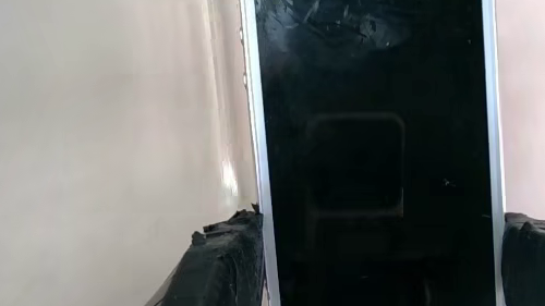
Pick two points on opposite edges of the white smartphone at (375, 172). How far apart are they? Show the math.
Actual size ≈ 5.0 cm
Edge pixels: (258, 178), (499, 166)
Apparent size = √((499 - 258)² + (178 - 166)²) = 241 px
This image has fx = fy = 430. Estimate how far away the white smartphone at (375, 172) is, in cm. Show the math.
Distance from the camera = focal length × actual size / apparent size = 430 × 5.0 / 241 = 8.9 cm
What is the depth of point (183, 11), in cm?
12.3
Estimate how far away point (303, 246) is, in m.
0.091
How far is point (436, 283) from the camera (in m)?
0.091
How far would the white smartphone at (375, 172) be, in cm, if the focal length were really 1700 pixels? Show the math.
Distance from the camera = focal length × actual size / apparent size = 1700 × 5.0 / 241 = 35.3 cm
